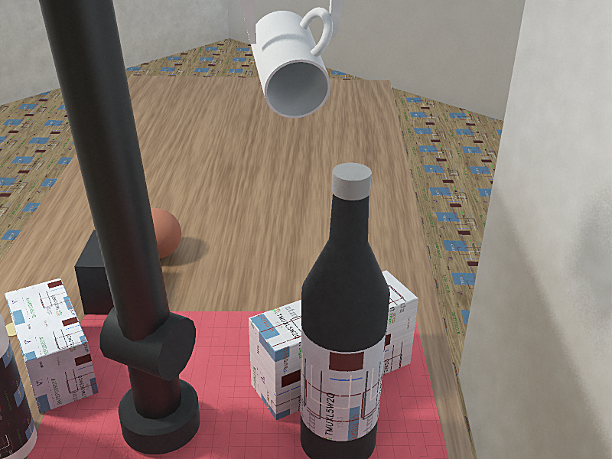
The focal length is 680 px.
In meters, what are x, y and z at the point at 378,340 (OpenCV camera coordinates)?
(0.062, 0.095, 0.583)

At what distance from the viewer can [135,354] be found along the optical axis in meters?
0.605

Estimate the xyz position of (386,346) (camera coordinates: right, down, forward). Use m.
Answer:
(0.087, 0.126, 0.737)

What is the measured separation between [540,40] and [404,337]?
2.832 feet

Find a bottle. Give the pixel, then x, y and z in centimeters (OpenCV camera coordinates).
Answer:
(343, 330), at (3.1, 8.3, 56.0)

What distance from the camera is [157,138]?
127.8 centimetres

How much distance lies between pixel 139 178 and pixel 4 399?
25.9 cm

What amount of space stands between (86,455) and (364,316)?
1.048 feet

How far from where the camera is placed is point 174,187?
1.119 meters

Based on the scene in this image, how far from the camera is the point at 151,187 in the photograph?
1.121 m

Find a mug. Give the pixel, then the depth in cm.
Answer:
(288,47), 73.1 cm

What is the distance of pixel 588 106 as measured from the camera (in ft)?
3.625

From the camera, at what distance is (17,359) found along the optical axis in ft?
2.548

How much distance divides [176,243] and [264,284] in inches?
5.32

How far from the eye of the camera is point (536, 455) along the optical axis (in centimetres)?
132.0

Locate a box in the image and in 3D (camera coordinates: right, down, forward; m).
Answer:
(52, 344), at (-0.256, 0.116, 0.689)

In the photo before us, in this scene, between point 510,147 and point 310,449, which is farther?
point 510,147

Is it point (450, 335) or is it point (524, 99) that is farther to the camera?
point (450, 335)

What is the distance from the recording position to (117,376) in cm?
75.4
